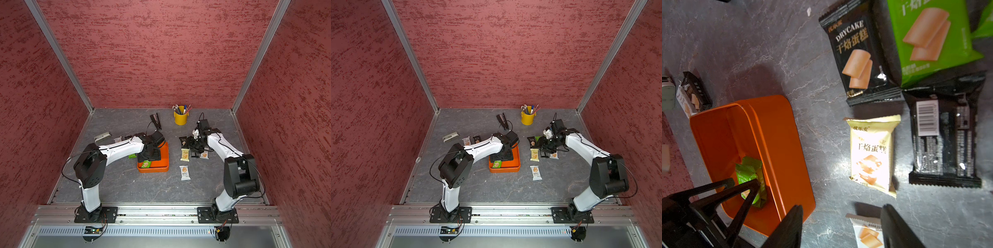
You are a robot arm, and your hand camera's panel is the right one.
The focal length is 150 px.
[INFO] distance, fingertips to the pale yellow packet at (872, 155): 72 mm
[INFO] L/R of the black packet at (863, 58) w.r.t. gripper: right
